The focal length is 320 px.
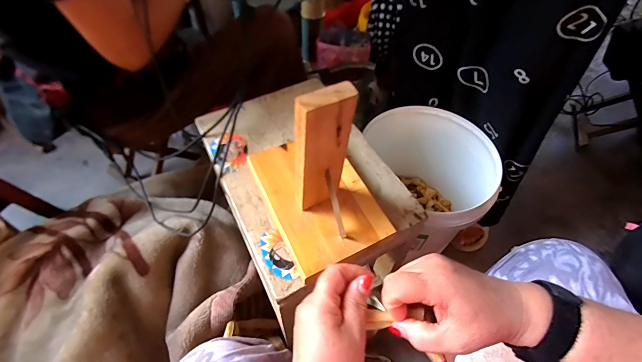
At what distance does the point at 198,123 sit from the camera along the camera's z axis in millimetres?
571

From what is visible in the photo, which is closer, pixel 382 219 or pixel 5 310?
pixel 382 219

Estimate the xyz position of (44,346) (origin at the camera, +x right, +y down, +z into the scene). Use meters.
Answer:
(-0.463, 0.276, 0.539)

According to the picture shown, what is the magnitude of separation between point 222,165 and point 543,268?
0.475m

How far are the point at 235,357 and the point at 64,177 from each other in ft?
3.053

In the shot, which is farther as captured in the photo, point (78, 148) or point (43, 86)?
point (78, 148)

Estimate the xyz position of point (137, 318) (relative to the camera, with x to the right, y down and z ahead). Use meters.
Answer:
(-0.325, 0.243, 0.569)

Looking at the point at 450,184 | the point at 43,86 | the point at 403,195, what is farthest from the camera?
the point at 450,184

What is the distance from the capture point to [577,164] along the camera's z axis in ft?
3.604

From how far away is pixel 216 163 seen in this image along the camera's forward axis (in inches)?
20.59

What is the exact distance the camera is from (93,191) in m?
1.011

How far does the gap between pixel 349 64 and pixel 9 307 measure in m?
1.009

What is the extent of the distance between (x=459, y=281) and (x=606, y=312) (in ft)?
0.426

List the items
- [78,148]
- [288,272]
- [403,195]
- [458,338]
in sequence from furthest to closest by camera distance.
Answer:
[78,148] > [403,195] > [288,272] > [458,338]

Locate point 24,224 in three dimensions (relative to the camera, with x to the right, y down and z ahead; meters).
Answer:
(-0.724, 0.107, 0.788)

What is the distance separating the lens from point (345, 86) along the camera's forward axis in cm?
31.0

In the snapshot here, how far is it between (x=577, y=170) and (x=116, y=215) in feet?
4.493

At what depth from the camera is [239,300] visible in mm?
574

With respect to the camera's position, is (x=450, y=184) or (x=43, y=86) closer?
(x=43, y=86)

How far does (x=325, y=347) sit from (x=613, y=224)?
3.651 ft

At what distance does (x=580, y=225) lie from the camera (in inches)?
38.06

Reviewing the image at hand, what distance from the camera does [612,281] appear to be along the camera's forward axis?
1.270 feet

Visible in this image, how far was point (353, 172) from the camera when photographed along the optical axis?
0.493 metres
